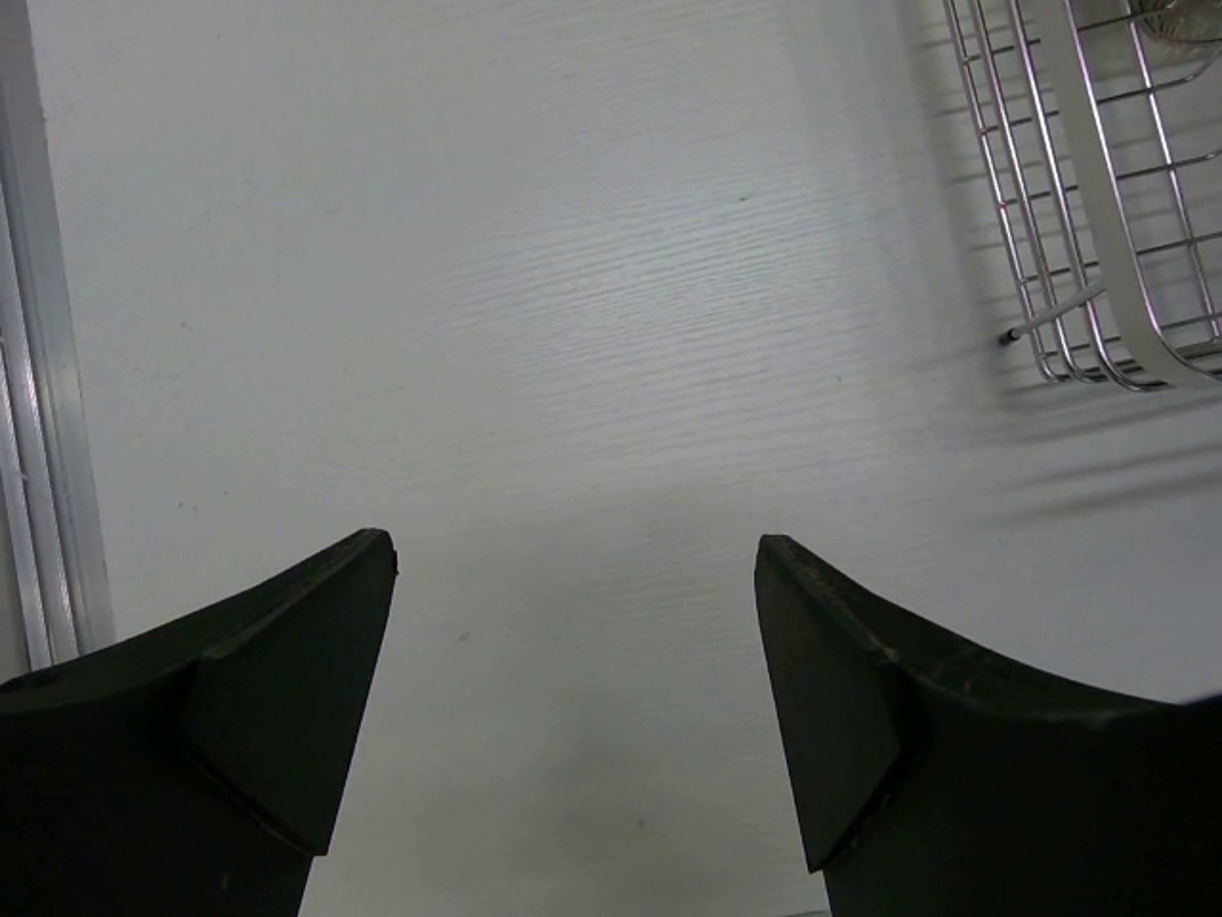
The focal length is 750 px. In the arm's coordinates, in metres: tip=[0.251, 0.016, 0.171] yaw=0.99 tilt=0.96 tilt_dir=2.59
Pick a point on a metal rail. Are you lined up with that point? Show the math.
Metal rail: pixel (39, 478)
Where the gripper would land if it went straight down: (604, 536)
Error right in the image ~ -0.267 m
Error up in the image ~ 0.027 m
Image right, in the arm's axes = (cos(yaw), sin(yaw)) = (cos(0.99), sin(0.99)) = (0.549, 0.836)
Image up, in the arm's axes = (-sin(yaw), cos(yaw)) = (-0.836, 0.549)
Move = error right * image right + error up * image up = -0.267 * (0.549, 0.836) + 0.027 * (-0.836, 0.549) = (-0.169, -0.208) m
Goal = tip + move = (0.251, 0.016) + (-0.169, -0.208) = (0.082, -0.192) m
Distance to move = sqrt((-0.169)**2 + (-0.208)**2) = 0.268 m
Lined up (within 0.02 m)? 0.268 >= 0.02, so no
